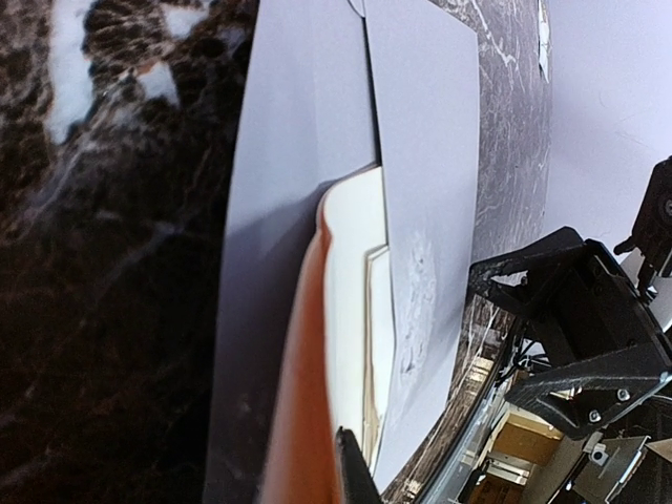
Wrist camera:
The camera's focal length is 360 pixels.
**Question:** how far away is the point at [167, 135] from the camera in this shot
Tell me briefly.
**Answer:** 4.7 centimetres.

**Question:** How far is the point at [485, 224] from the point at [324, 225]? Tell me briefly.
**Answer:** Around 15.7 centimetres.

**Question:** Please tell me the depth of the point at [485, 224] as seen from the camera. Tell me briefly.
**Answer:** That's 20.1 centimetres.

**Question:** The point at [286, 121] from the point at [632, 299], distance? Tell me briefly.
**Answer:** I get 19.7 centimetres.

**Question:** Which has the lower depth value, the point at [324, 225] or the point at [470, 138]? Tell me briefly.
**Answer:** The point at [324, 225] is in front.

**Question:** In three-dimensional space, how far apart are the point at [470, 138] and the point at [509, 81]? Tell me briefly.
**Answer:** About 10.6 centimetres apart.

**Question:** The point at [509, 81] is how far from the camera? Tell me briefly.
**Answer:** I'd estimate 20.6 centimetres.

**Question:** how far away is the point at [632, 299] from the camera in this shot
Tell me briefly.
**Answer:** The point at [632, 299] sits about 14.5 centimetres away.

